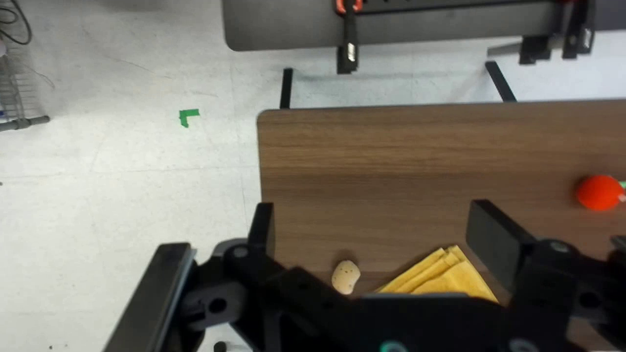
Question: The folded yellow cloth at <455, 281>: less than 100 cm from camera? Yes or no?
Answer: Yes

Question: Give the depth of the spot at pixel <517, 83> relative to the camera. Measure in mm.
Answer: Roughly 1161 mm.

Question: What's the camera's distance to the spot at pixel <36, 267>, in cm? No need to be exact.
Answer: Somewhere near 153 cm.

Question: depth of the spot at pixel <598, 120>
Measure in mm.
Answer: Close to 528 mm.

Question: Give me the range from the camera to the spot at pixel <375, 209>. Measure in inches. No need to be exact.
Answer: The depth is 23 in.

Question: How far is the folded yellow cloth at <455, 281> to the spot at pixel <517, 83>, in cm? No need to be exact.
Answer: Best guess: 85 cm.

